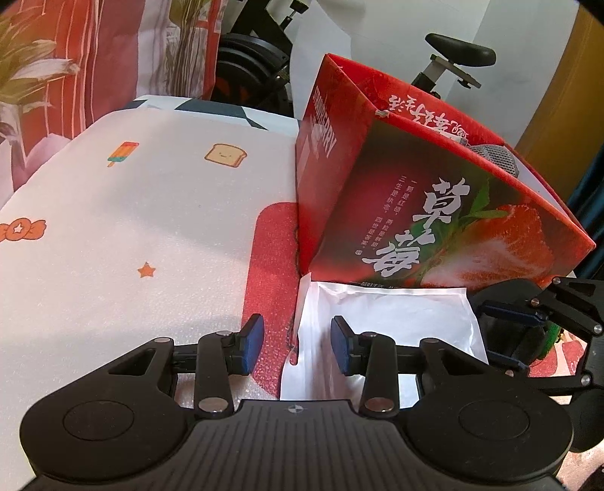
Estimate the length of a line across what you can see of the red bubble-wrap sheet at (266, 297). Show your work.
Real size ~ 3.5 cm
Edges: (245, 294), (295, 301)
Size in the image = sqrt((295 - 245)**2 + (301 - 294)**2) = 50 px
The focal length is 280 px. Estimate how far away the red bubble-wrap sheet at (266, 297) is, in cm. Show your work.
Distance from the camera = focal length * real size / size in the image = 280 * 3.5 / 50 = 19.6 cm
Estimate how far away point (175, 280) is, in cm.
17.2
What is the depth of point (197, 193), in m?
0.234
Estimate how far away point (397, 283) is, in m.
0.204
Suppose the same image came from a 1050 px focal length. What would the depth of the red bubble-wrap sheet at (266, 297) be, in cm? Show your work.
Distance from the camera = focal length * real size / size in the image = 1050 * 3.5 / 50 = 73.5 cm
